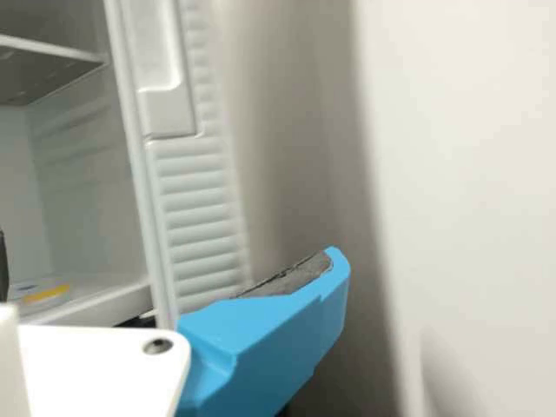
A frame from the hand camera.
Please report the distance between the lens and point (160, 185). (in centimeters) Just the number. 16.6
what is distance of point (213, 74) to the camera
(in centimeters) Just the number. 17.3
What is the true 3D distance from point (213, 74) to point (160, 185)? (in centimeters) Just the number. 5.6
